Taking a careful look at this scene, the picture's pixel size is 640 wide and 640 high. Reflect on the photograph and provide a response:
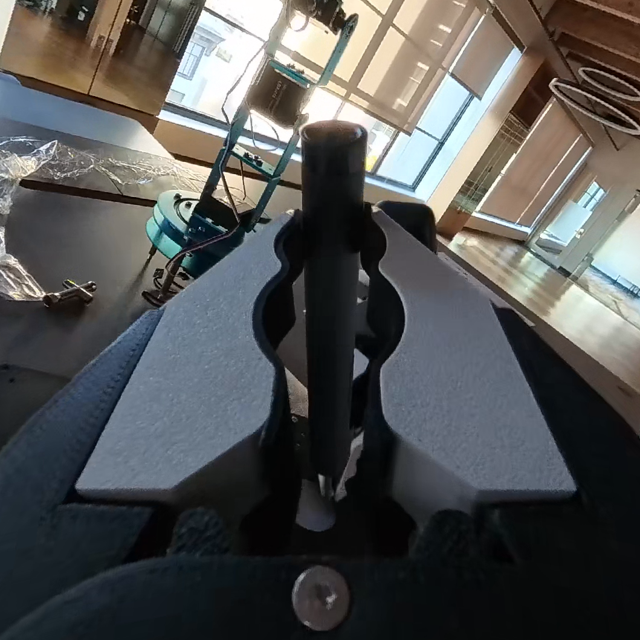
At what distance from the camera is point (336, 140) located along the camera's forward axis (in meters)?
0.112

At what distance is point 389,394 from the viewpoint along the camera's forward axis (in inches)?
3.10

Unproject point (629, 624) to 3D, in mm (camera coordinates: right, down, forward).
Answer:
(33, 31, 55)

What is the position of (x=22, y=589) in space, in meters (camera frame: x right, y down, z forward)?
(-0.033, 0.029, 0.061)

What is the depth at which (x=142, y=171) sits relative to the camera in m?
0.660

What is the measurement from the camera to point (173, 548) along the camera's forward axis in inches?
2.46

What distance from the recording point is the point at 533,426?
0.073 meters

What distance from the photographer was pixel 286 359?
1.590ft

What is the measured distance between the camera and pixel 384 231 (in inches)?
4.56

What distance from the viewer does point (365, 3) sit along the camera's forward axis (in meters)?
4.309

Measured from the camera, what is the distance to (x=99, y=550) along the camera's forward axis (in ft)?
0.207
